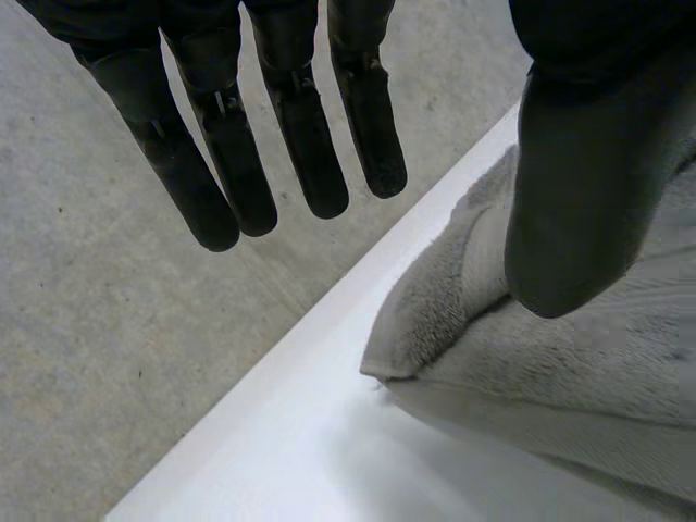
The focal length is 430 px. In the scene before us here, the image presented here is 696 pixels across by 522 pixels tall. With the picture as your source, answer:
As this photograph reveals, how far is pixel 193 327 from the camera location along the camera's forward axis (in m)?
0.57

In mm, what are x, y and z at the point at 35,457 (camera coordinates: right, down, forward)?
(-370, 228, 499)

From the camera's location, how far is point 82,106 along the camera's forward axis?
544mm

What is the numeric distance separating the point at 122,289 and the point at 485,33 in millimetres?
773

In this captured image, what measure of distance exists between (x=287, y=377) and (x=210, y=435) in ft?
0.39

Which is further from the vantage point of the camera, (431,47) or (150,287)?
(431,47)

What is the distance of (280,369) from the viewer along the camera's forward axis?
51.1 cm

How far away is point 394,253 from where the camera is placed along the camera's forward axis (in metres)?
0.58

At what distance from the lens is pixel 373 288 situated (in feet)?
1.72

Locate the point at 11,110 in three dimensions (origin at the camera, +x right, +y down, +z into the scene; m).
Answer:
(-0.411, -0.188, 0.515)

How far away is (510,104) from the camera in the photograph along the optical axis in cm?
81.9

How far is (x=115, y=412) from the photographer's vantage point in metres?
0.53

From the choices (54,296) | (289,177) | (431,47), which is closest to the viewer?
(54,296)

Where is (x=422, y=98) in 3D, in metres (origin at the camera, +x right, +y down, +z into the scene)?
(0.128, -0.290, 0.742)

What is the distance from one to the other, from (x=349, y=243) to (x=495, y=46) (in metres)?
0.50

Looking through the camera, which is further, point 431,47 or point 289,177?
point 431,47

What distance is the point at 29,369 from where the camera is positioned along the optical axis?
1.652 feet

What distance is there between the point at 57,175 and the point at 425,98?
57.3 centimetres

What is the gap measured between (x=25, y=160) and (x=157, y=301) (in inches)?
9.10

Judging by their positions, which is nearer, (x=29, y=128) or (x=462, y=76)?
(x=29, y=128)

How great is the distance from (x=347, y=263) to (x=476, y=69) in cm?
45.6

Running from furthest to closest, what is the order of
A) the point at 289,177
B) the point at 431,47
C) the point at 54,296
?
1. the point at 431,47
2. the point at 289,177
3. the point at 54,296

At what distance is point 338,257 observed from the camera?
66.1 cm
